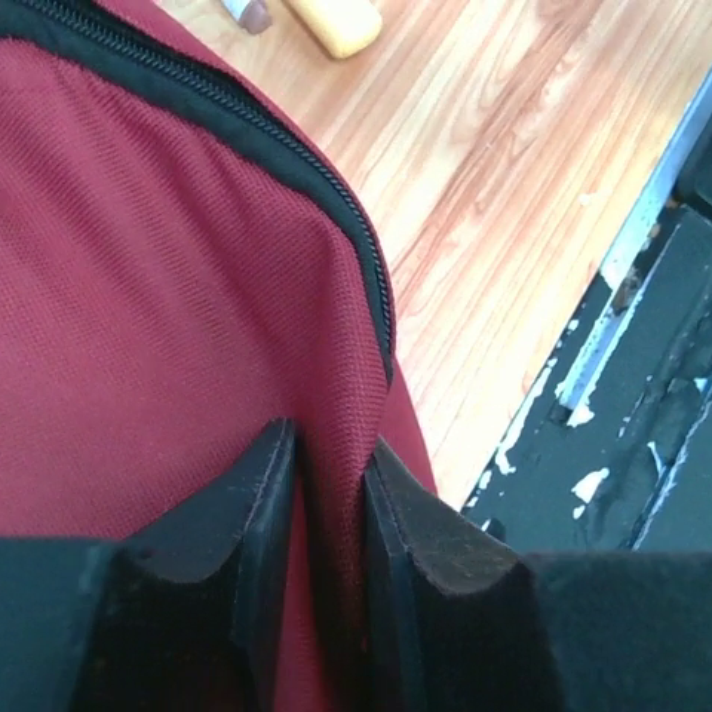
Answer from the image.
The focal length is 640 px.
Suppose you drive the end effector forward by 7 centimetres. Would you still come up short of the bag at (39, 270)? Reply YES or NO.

NO

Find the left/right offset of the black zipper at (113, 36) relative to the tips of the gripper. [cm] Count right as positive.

-5.1

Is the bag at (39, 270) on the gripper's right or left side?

left

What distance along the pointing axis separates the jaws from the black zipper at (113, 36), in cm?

7.1

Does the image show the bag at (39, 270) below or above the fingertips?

above

